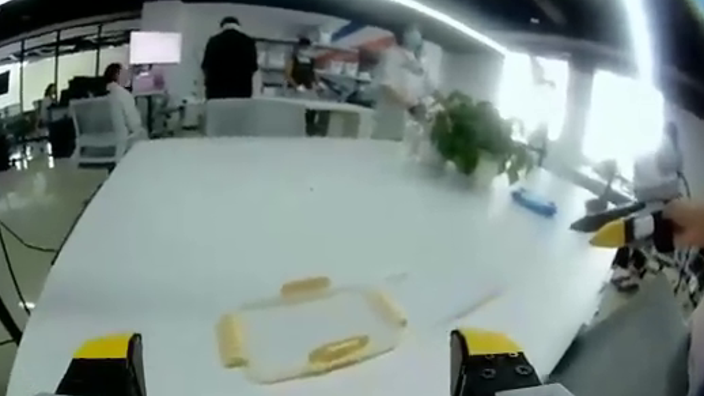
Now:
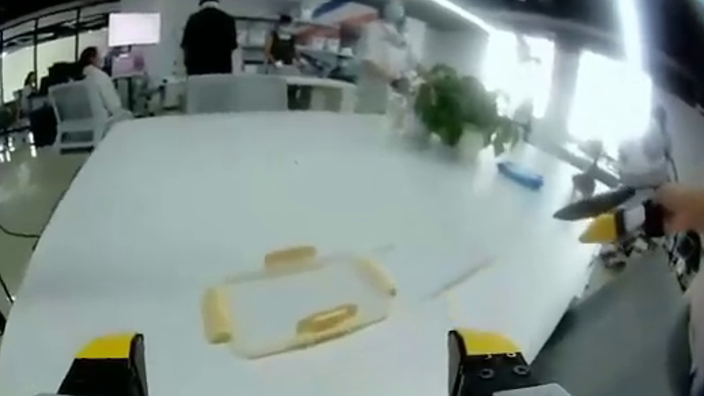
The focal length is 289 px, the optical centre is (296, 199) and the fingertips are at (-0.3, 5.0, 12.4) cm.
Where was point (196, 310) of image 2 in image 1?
[211, 334]
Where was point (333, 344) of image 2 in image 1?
[344, 372]
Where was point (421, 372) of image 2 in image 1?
out of view
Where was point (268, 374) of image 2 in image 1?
out of view
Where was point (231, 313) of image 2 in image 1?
[246, 339]
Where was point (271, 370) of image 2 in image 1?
out of view
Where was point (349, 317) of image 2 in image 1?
[361, 348]
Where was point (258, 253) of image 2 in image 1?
[276, 281]
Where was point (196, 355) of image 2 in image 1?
[210, 378]
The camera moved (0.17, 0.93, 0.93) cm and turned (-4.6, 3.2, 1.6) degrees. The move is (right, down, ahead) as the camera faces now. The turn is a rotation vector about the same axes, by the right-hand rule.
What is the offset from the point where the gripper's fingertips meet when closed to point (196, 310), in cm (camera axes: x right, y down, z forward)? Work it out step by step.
In image 1: (211, 334)
Lens distortion: too large to triangulate
Depth ≈ 26.3 cm
Right of the camera ≈ -10.1 cm
Down from the camera ≈ 11.2 cm
From the fingertips = (right, down, depth) − fingertips = (-10.1, 11.2, 26.3) − (-0.3, 5.0, 12.4) = (-9.8, 6.2, 13.9) cm
Between the fingers? no
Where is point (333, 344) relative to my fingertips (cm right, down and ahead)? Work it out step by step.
In image 1: (344, 372)
Lens distortion: too large to triangulate
Depth ≈ 24.3 cm
Right of the camera ≈ 3.4 cm
Down from the camera ≈ 13.5 cm
From the fingertips = (right, down, depth) − fingertips = (3.4, 13.5, 24.3) − (-0.3, 5.0, 12.4) = (3.7, 8.5, 11.9) cm
Between the fingers? no
